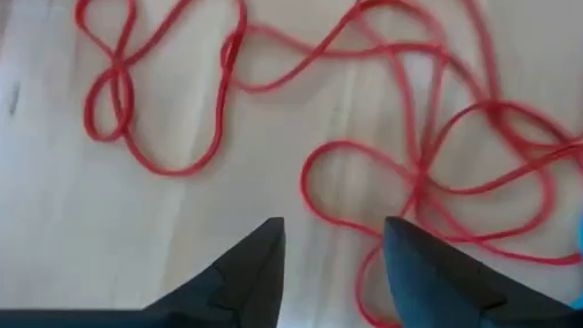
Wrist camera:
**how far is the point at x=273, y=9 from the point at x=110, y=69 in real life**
They're about 66 millimeters apart.

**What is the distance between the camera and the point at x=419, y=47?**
Close to 128 millimeters.

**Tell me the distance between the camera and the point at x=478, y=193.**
Somewhere near 121 millimeters.

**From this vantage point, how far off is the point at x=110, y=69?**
Somewhere near 144 millimeters.

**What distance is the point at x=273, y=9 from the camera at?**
The camera is 137 millimeters from the point at x=273, y=9.

